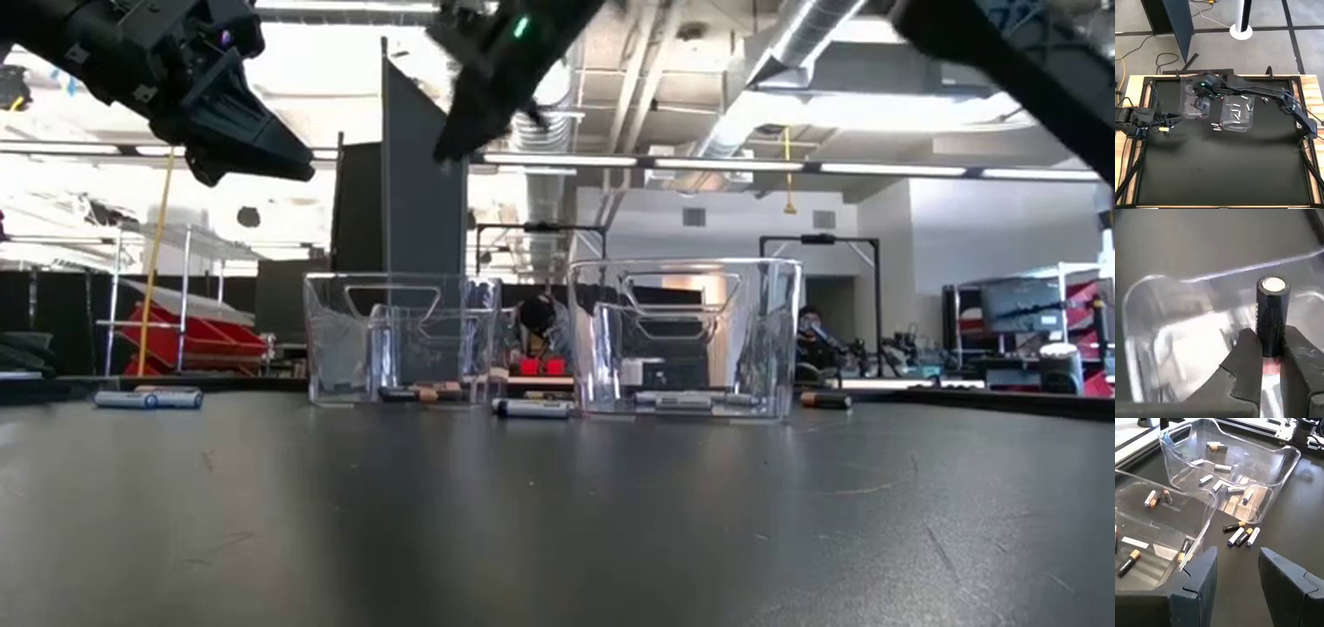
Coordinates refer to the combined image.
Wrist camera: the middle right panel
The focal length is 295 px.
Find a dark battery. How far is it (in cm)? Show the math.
Location: (1272, 314)
Opposite edges: (1273, 276), (1273, 359)
Apparent size = 359 - 276 = 83 px
Real size ~ 2.5 cm
Distance = focal length * real size / apparent size = 295 * 2.5 / 83 = 8.9 cm
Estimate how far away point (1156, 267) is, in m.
0.38
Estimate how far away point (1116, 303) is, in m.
0.35
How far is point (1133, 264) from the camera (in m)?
0.37
